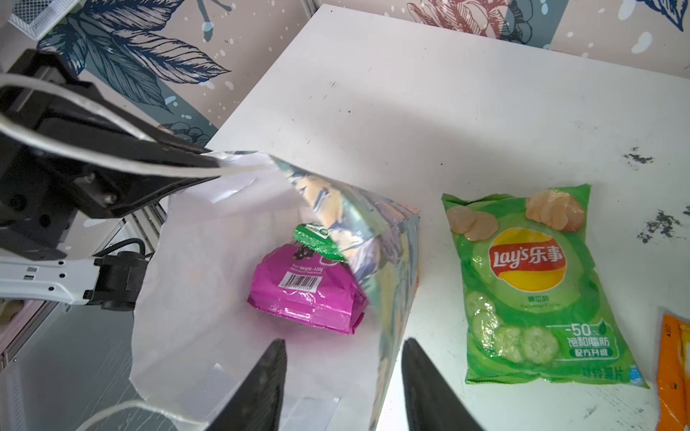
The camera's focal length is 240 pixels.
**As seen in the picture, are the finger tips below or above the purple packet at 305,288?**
below

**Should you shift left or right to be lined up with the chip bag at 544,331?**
right

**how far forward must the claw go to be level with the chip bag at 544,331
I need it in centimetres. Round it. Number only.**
12

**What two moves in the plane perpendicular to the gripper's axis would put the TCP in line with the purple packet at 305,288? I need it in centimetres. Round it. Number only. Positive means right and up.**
(-4, -11)

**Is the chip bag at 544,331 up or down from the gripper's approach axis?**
down

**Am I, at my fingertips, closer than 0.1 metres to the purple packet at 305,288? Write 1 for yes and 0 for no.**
0

